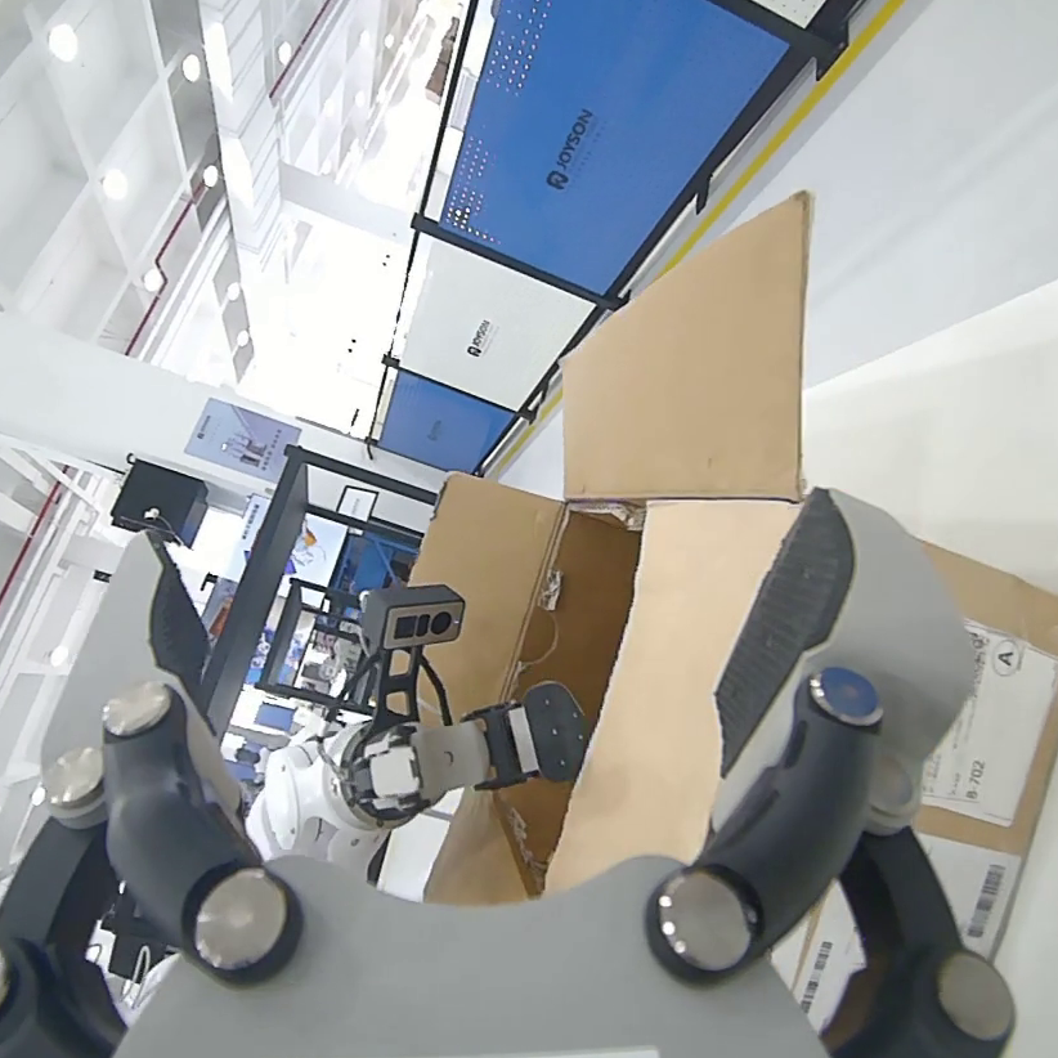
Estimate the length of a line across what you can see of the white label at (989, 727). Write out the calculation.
True size ≈ 7.5 cm
Endpoints: (963, 813), (1017, 639)
Size in the image = √((1017 - 963)² + (813 - 639)²) = 182 px
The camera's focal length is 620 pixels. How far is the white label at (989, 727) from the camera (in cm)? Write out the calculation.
Depth = focal length · true size / size in the image = 620 · 7.5 / 182 = 25.5 cm
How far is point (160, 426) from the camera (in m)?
3.63
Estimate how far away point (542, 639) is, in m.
0.52
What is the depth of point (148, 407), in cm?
363.8
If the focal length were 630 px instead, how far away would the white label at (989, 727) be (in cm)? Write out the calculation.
Depth = focal length · true size / size in the image = 630 · 7.5 / 182 = 26.0 cm
